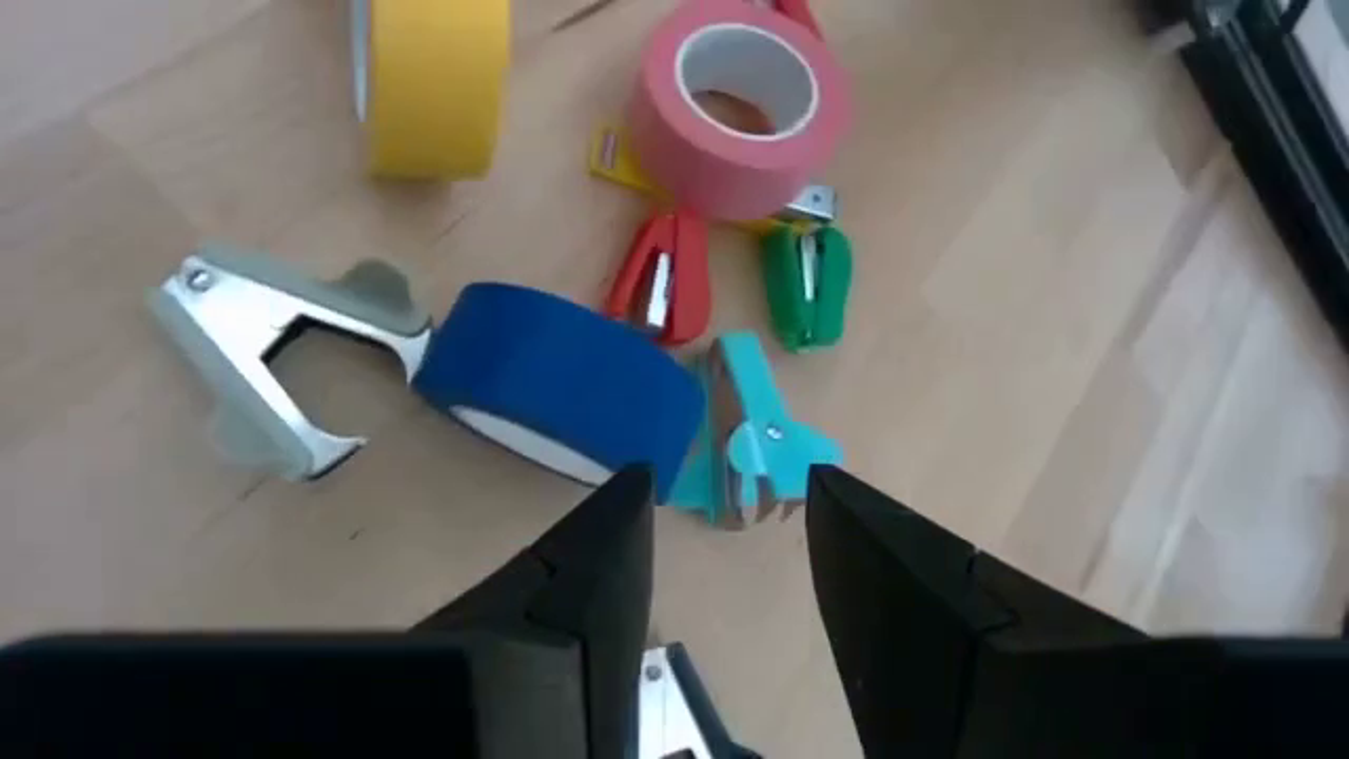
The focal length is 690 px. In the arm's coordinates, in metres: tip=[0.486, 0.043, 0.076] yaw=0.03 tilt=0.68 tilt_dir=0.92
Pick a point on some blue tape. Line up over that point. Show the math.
Blue tape: pixel (565, 391)
Going straight down, the gripper lands at: (563, 492)
Offset right in the image ≈ -0.018 m
Offset up in the image ≈ 0.020 m
Image right, in the arm's axes = (cos(yaw), sin(yaw)) = (cos(0.03), sin(0.03)) = (1.000, 0.030)
Image up, in the arm's axes = (-sin(yaw), cos(yaw)) = (-0.030, 1.000)
Move = offset right * image right + offset up * image up = -0.018 * (1.000, 0.030) + 0.020 * (-0.030, 1.000) = (-0.019, 0.019) m
Goal = tip + move = (0.486, 0.043) + (-0.019, 0.019) = (0.467, 0.062) m
Distance to move = sqrt((-0.019)^2 + 0.019^2) = 0.027 m
Lined up before the move (within 0.02 m)? 0.027 >= 0.02, so no
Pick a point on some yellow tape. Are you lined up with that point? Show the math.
Yellow tape: pixel (437, 83)
Going straight down, the gripper lands at: (563, 492)
Offset right in the image ≈ -0.046 m
Offset up in the image ≈ 0.079 m
Image right, in the arm's axes = (cos(yaw), sin(yaw)) = (cos(0.03), sin(0.03)) = (1.000, 0.030)
Image up, in the arm's axes = (-sin(yaw), cos(yaw)) = (-0.030, 1.000)
Move = offset right * image right + offset up * image up = -0.046 * (1.000, 0.030) + 0.079 * (-0.030, 1.000) = (-0.048, 0.078) m
Goal = tip + move = (0.486, 0.043) + (-0.048, 0.078) = (0.438, 0.121) m
Distance to move = sqrt((-0.048)^2 + 0.078^2) = 0.092 m
Lined up (within 0.02 m)? 0.092 >= 0.02, so no
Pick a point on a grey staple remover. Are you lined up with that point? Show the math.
Grey staple remover: pixel (237, 323)
Going straight down, the gripper lands at: (563, 492)
Offset right in the image ≈ -0.078 m
Offset up in the image ≈ 0.035 m
Image right, in the arm's axes = (cos(yaw), sin(yaw)) = (cos(0.03), sin(0.03)) = (1.000, 0.030)
Image up, in the arm's axes = (-sin(yaw), cos(yaw)) = (-0.030, 1.000)
Move = offset right * image right + offset up * image up = -0.078 * (1.000, 0.030) + 0.035 * (-0.030, 1.000) = (-0.079, 0.033) m
Goal = tip + move = (0.486, 0.043) + (-0.079, 0.033) = (0.407, 0.076) m
Distance to move = sqrt((-0.079)^2 + 0.033^2) = 0.086 m
Lined up (within 0.02 m)? 0.086 >= 0.02, so no
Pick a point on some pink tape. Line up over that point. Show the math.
Pink tape: pixel (736, 98)
Going straight down, the gripper lands at: (563, 492)
Offset right in the image ≈ 0.053 m
Offset up in the image ≈ 0.128 m
Image right, in the arm's axes = (cos(yaw), sin(yaw)) = (cos(0.03), sin(0.03)) = (1.000, 0.030)
Image up, in the arm's axes = (-sin(yaw), cos(yaw)) = (-0.030, 1.000)
Move = offset right * image right + offset up * image up = 0.053 * (1.000, 0.030) + 0.128 * (-0.030, 1.000) = (0.049, 0.130) m
Goal = tip + move = (0.486, 0.043) + (0.049, 0.130) = (0.535, 0.173) m
Distance to move = sqrt(0.049^2 + 0.130^2) = 0.139 m
Lined up before the move (within 0.02 m)? 0.139 >= 0.02, so no
